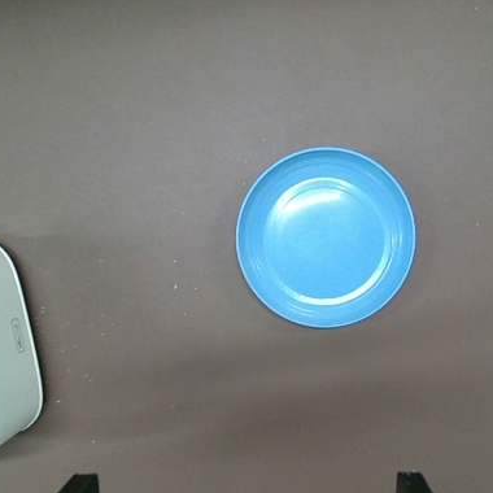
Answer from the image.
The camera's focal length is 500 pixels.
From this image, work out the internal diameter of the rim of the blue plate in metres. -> About 0.184 meters.
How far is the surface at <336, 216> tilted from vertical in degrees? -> About 88°.
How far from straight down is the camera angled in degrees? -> About 4°.
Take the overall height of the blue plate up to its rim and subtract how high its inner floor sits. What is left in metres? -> About 0.014 meters.
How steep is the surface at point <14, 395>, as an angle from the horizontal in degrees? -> About 90°.
